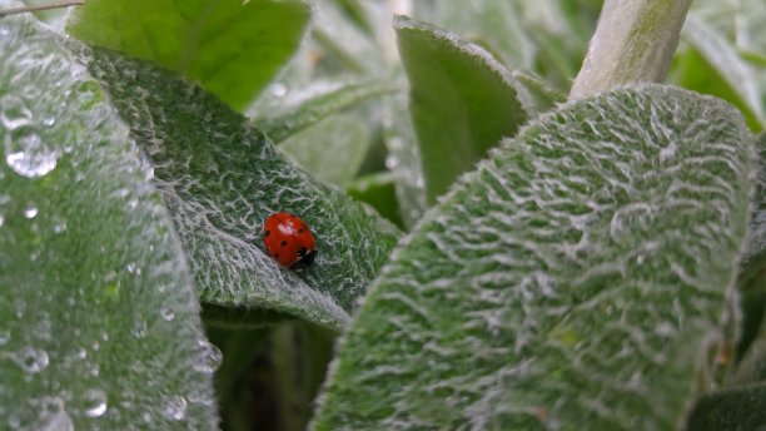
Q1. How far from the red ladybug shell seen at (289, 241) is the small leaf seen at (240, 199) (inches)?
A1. 0.4 inches.

